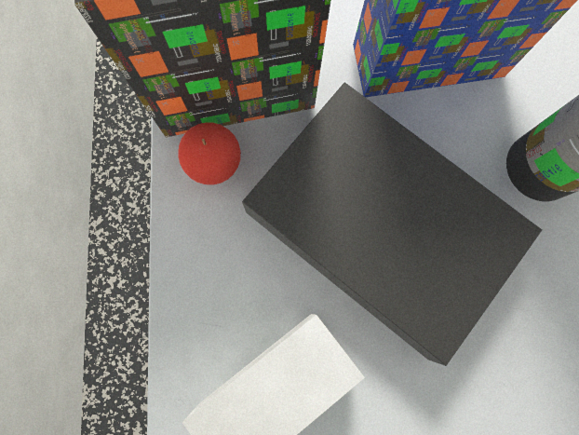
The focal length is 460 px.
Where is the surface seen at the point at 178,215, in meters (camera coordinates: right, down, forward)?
(-0.113, -0.002, 0.466)

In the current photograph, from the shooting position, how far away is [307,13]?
32.8cm

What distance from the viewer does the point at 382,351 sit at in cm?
44.2

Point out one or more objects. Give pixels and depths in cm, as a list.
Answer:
- box (392, 224): 41.4 cm
- block (272, 400): 36.1 cm

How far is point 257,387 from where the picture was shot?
1.191ft

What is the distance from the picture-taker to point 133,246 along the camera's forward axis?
113.9 centimetres

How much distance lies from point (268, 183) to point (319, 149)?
0.058 meters

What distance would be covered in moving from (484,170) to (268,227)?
0.774 feet

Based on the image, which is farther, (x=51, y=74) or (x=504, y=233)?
(x=51, y=74)

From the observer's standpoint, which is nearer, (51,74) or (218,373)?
(218,373)

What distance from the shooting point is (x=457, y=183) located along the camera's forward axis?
42.2 centimetres

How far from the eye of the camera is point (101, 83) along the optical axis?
1.224 meters

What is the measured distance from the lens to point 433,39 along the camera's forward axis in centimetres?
39.9

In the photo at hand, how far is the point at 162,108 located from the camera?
0.419 m

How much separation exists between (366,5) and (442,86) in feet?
0.423

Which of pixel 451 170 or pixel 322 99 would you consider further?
pixel 322 99

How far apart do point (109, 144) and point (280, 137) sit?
849 mm

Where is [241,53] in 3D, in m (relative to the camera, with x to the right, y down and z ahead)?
(-0.038, -0.128, 0.360)
